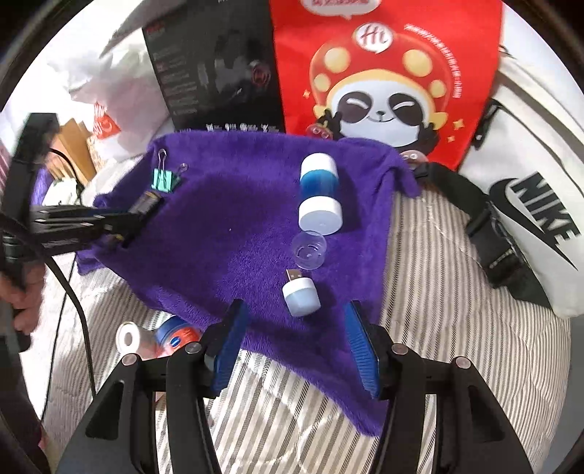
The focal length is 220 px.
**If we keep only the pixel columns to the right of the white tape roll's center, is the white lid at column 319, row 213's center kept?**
Yes

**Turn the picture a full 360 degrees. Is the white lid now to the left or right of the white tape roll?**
Right

